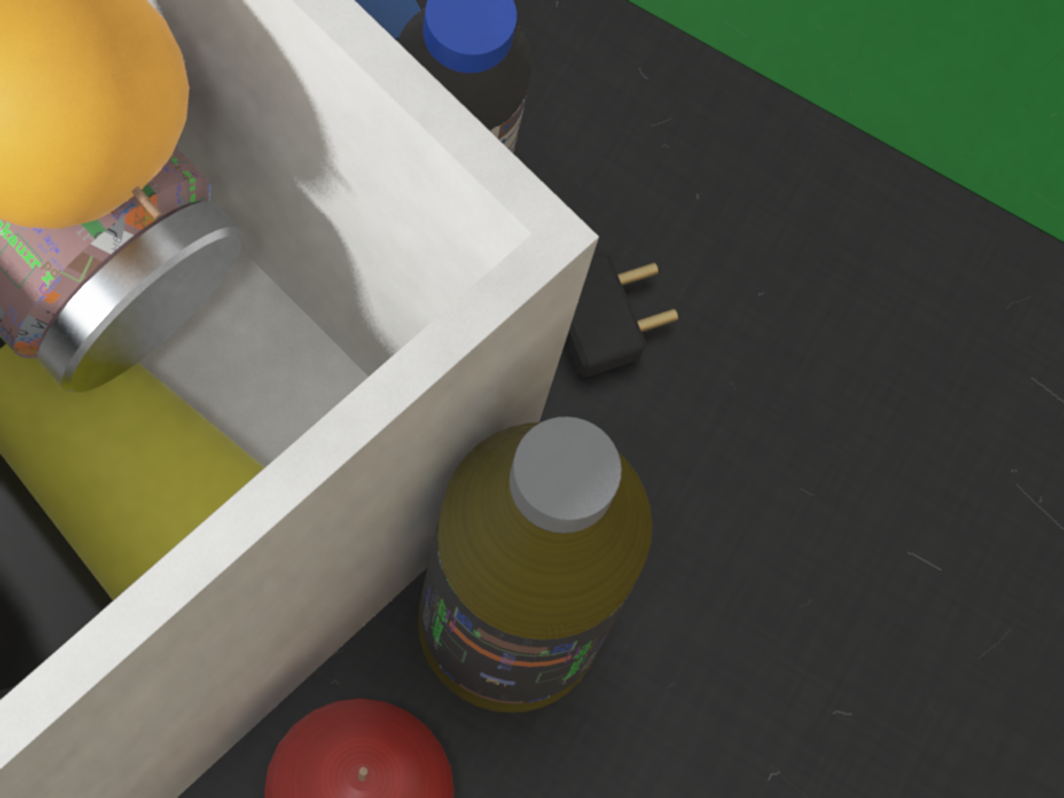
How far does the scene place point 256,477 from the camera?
0.620 metres

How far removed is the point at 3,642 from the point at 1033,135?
4.268ft

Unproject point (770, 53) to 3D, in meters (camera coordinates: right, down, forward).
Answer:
(0.190, -0.275, 1.940)

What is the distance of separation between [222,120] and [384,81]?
0.456ft

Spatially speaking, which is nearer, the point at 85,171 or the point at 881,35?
the point at 85,171

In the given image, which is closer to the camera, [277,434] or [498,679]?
[498,679]

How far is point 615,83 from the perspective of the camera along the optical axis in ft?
2.999

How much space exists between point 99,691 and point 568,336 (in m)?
0.303

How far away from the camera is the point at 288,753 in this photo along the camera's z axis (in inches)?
30.43

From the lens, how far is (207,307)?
865 millimetres

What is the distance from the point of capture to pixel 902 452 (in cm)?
87.6

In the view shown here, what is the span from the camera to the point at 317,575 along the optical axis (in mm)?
707

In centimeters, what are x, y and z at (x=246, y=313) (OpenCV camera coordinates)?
(-10.1, -3.0, 86.6)

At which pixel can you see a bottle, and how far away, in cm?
(531, 563), 69.9 cm

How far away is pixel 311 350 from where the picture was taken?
0.863 metres

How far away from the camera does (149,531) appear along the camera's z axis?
76.5 cm

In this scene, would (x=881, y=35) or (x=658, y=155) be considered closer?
(x=658, y=155)

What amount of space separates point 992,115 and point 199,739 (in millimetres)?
1314
